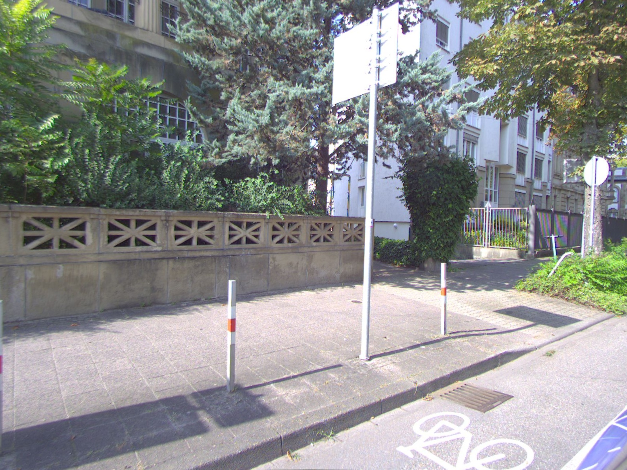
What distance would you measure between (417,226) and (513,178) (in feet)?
70.6

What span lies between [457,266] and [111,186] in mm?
9446

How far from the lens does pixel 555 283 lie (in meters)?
8.22

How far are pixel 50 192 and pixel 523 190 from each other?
31.9m

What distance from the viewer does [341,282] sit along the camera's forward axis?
8.22 m

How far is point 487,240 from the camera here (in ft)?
58.0

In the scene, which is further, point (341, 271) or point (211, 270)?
point (341, 271)

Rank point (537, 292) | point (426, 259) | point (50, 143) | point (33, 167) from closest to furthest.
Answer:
point (33, 167) → point (50, 143) → point (537, 292) → point (426, 259)

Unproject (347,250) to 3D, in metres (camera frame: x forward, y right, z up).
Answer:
(8.46, 0.75, -0.33)

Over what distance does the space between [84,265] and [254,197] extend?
3108mm

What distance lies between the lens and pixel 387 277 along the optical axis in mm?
9328

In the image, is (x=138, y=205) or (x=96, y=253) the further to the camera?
(x=138, y=205)

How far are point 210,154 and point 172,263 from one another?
9.54 ft

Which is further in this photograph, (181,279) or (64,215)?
(181,279)

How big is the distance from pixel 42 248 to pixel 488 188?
3037 cm

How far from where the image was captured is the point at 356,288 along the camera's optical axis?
7837 mm

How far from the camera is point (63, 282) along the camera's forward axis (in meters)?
5.00

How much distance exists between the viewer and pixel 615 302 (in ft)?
24.0

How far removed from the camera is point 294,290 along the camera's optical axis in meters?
7.22

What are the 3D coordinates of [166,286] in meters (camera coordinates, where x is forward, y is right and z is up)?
(5.86, -2.21, -0.74)

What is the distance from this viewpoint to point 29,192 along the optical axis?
537 cm

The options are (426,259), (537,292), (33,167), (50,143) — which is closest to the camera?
(33,167)

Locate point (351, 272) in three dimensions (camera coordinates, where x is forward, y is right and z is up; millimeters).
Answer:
(8574, 835, -783)
